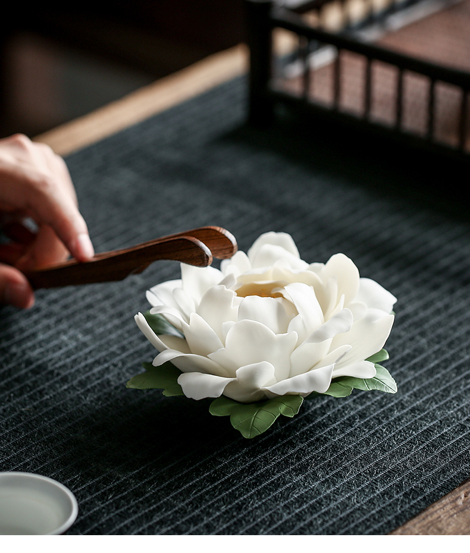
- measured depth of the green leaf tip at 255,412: 0.446 m
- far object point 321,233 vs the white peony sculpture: point 321,233
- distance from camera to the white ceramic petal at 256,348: 0.433 m
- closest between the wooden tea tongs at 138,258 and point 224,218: the wooden tea tongs at 138,258
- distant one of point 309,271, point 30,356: point 30,356
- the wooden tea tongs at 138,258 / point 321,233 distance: 0.176 m
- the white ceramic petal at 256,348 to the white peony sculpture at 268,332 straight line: 0.009 m
